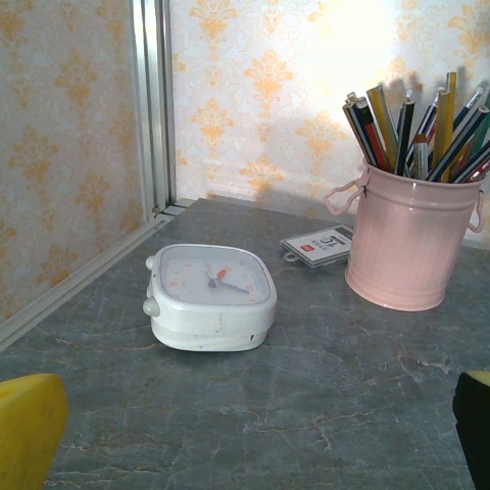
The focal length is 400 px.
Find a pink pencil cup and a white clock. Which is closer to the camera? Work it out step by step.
Pink pencil cup: pixel (407, 240), depth: about 31.4 cm
White clock: pixel (210, 296), depth: about 28.2 cm
Depths: 28.2 < 31.4
Closer: white clock
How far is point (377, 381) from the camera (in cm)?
27.1
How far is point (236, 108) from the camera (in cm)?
50.8
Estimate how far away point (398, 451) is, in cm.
22.5
